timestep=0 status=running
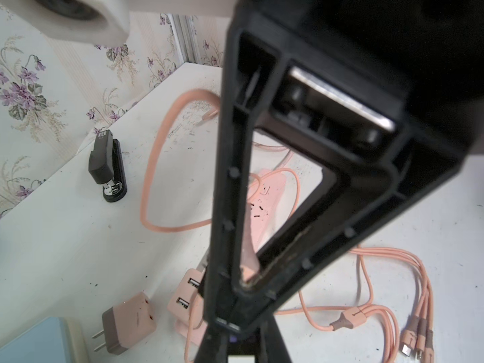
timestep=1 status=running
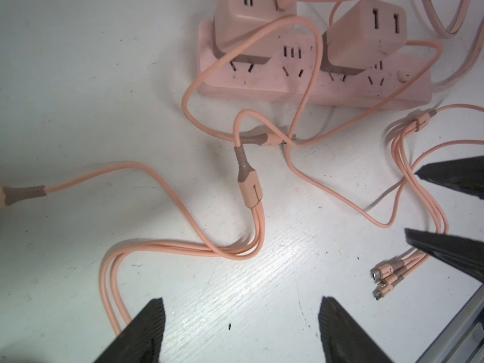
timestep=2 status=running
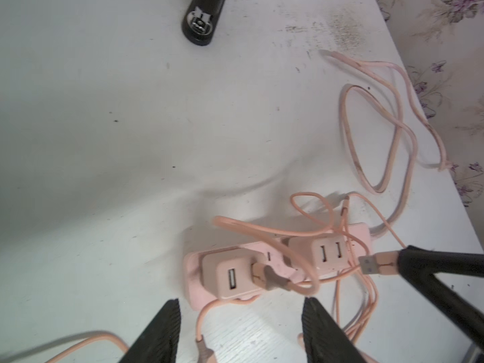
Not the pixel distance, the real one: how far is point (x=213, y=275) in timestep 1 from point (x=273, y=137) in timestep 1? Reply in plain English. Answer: The segment joining point (x=213, y=275) in timestep 1 and point (x=273, y=137) in timestep 1 has a length of 11.5cm.
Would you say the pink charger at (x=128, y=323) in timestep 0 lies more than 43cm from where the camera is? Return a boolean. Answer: False
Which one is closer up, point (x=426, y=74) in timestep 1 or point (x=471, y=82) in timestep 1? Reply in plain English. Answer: For point (x=426, y=74) in timestep 1 versus point (x=471, y=82) in timestep 1, closer to the camera is point (x=426, y=74) in timestep 1.
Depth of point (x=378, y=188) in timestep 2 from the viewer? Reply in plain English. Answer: Point (x=378, y=188) in timestep 2 is at a depth of 35.4cm.
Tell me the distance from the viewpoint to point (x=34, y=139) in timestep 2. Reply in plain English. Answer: The camera is separated from point (x=34, y=139) in timestep 2 by 18.5cm.
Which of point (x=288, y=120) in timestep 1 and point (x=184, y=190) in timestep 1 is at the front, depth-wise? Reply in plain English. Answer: Measured from the camera, the closer of point (x=288, y=120) in timestep 1 and point (x=184, y=190) in timestep 1 is point (x=184, y=190) in timestep 1.
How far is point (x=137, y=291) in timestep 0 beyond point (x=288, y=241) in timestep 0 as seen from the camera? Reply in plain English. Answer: Point (x=137, y=291) in timestep 0 sits deeper in the scene than point (x=288, y=241) in timestep 0, by 20.7cm.
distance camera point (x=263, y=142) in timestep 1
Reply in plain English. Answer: Seen from the camera, point (x=263, y=142) in timestep 1 lies at a depth of 18.7cm.
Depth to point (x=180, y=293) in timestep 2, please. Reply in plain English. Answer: The distance from the camera to point (x=180, y=293) in timestep 2 comes out to 20.7cm.
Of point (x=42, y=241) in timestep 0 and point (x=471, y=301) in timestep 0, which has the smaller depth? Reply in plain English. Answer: Of point (x=42, y=241) in timestep 0 and point (x=471, y=301) in timestep 0, the shallower in depth is point (x=471, y=301) in timestep 0.
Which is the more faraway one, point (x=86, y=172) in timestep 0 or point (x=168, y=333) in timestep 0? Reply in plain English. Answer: Measured from the camera, the farther of point (x=86, y=172) in timestep 0 and point (x=168, y=333) in timestep 0 is point (x=86, y=172) in timestep 0.
